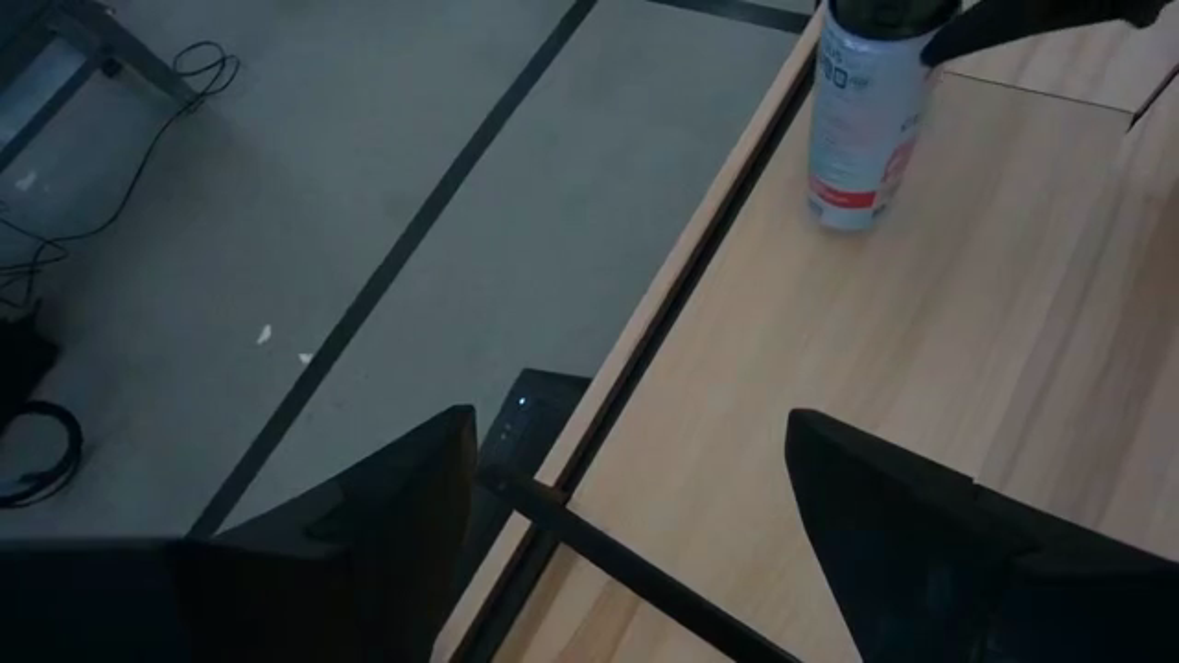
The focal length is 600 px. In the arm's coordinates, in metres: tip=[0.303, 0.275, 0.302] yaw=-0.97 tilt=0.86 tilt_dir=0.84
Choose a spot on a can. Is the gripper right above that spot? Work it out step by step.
Can: pixel (863, 111)
Where the gripper would land: (742, 579)
Offset right in the image ≈ 0.088 m
Offset up in the image ≈ 0.194 m
Image right, in the arm's axes = (cos(yaw), sin(yaw)) = (cos(-0.97), sin(-0.97)) = (0.565, -0.825)
Image up, in the arm's axes = (-sin(yaw), cos(yaw)) = (0.825, 0.565)
Move = offset right × image right + offset up × image up = 0.088 × (0.565, -0.825) + 0.194 × (0.825, 0.565) = (0.210, 0.037) m
Goal = tip + move = (0.303, 0.275) + (0.210, 0.037) = (0.513, 0.312) m
Length of the move = √(0.210² + 0.037²) = 0.213 m
Lined up (within 0.02 m)? 0.213 ≥ 0.02, so no
